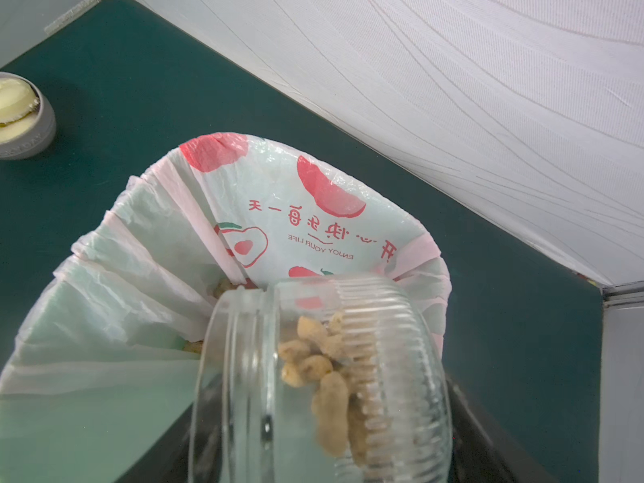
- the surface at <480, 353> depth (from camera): 0.452 m.
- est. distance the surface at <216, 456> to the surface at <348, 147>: 0.532 m.
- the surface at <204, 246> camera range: 0.248 m.
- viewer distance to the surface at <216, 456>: 0.062 m.
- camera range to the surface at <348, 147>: 0.540 m.
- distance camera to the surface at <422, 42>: 0.378 m.
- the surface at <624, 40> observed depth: 0.282 m.
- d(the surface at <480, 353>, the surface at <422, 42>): 0.463 m.
